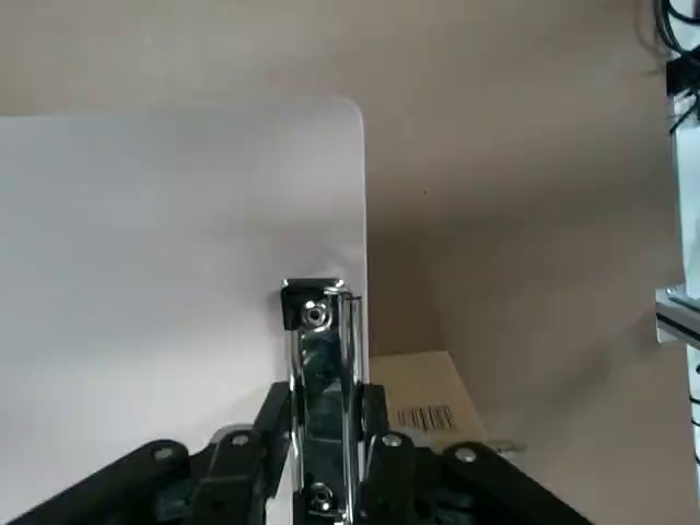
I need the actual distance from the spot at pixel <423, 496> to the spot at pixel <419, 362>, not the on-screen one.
453 mm.

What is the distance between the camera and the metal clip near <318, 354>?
141 mm.

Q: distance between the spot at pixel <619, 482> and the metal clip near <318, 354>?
691 mm.

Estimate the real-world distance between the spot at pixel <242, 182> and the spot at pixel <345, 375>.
75 mm.

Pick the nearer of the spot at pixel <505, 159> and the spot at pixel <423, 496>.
The spot at pixel <423, 496>.

